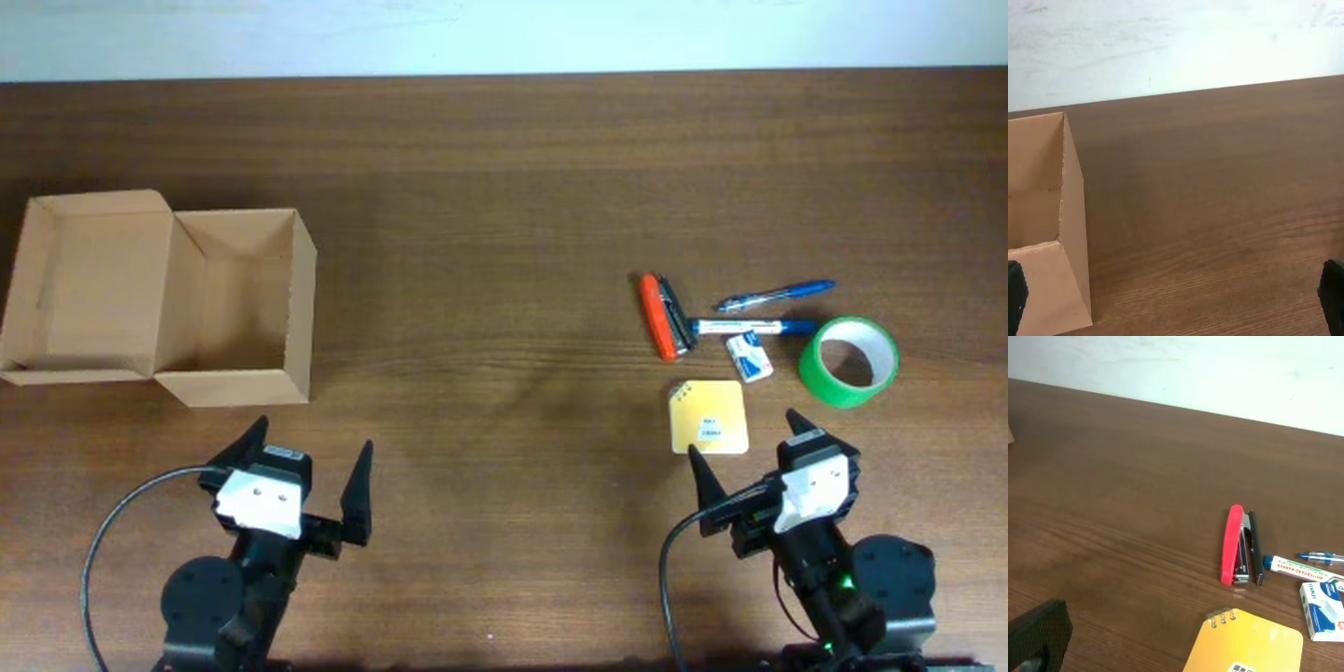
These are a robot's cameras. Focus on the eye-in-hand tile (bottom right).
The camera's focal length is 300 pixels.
Before approaching the yellow notepad at 1245,645, the arm must first move 2.3 cm to the right and 12.6 cm down.
The side offset from the fingertips to the red stapler at 1236,546 works out to 2.1 cm to the right.
Depth-wise, along the approach, the red stapler at 1236,546 lies in front of the fingers by 19.2 cm.
